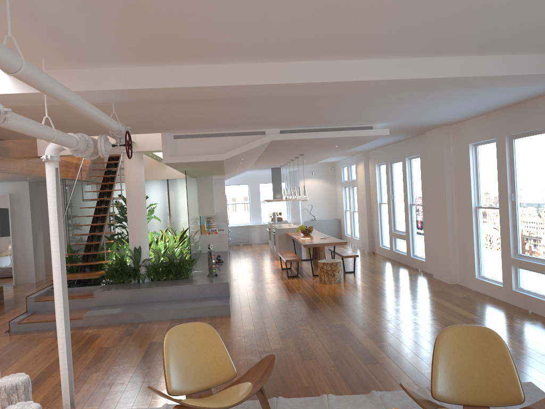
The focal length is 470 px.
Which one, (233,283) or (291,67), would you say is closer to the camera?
(291,67)

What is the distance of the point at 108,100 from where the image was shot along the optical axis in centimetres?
414

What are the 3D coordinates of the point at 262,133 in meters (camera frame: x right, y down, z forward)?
(-0.16, -1.08, 7.18)

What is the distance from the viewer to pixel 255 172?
54.2ft

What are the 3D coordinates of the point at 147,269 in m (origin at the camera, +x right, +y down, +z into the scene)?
(-2.11, 1.10, 8.00)

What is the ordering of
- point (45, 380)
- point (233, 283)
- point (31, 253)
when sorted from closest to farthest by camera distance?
1. point (45, 380)
2. point (233, 283)
3. point (31, 253)

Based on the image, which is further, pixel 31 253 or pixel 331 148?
pixel 31 253

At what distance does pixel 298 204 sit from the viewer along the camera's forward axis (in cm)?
1701

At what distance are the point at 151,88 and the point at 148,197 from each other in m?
7.89

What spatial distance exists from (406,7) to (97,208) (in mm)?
8148

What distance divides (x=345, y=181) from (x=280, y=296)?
805 centimetres

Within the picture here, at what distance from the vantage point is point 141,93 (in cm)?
393

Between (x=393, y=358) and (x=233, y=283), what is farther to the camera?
(x=233, y=283)

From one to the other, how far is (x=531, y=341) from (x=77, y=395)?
4.59 m

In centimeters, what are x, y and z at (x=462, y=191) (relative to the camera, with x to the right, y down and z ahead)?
(312, -21, 774)

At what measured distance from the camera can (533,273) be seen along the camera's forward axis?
20.3ft

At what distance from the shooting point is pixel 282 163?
1268 cm

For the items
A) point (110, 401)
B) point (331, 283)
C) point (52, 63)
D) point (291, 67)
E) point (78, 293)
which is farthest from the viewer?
point (331, 283)

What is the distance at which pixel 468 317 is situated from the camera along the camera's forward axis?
6.07 meters

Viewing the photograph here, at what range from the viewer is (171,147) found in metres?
7.01

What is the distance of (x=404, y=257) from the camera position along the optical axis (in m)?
10.5

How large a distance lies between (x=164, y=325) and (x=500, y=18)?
17.7 feet

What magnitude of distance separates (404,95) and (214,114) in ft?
7.10
